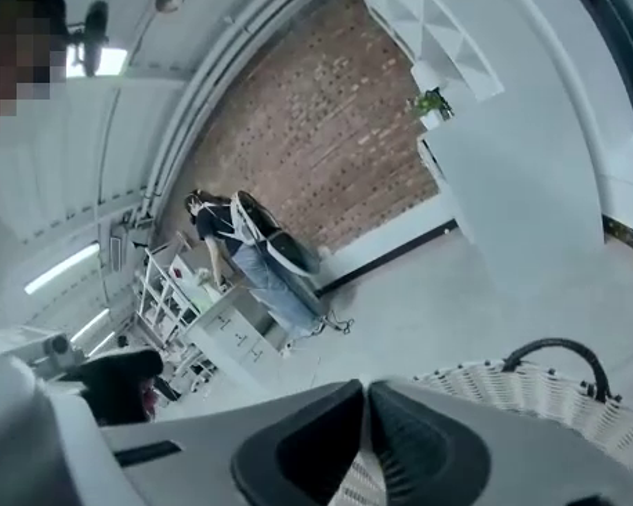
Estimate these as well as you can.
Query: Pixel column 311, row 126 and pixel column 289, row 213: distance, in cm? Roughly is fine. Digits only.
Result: 91
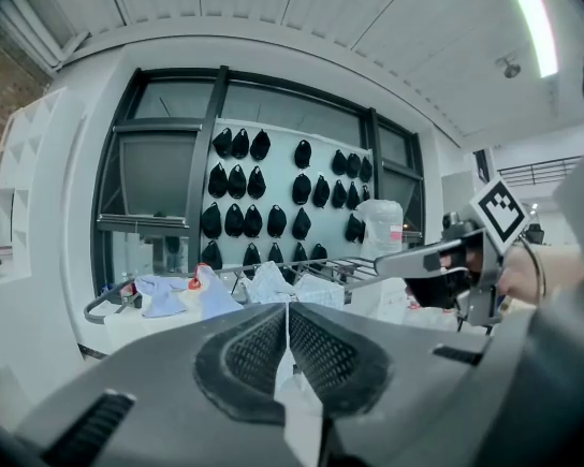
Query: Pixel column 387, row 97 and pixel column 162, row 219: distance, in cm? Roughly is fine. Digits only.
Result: 251
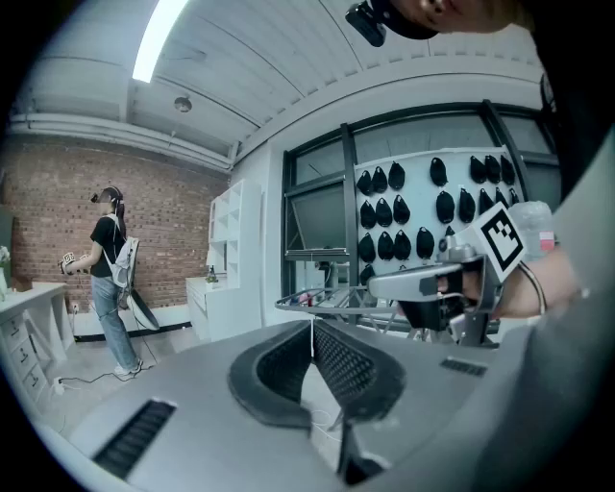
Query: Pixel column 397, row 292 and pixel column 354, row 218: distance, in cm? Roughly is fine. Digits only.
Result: 126
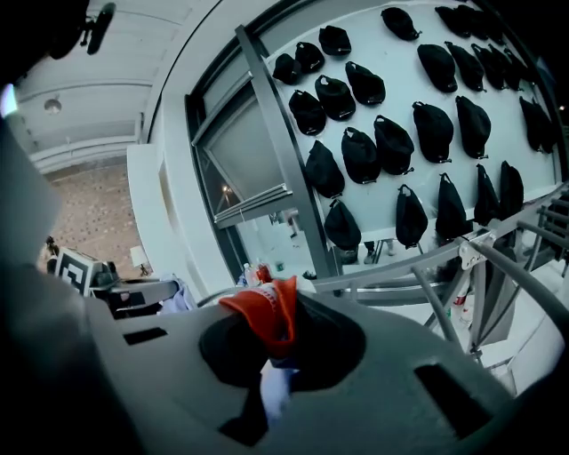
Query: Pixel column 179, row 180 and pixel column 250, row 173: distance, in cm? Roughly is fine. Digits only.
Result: 63
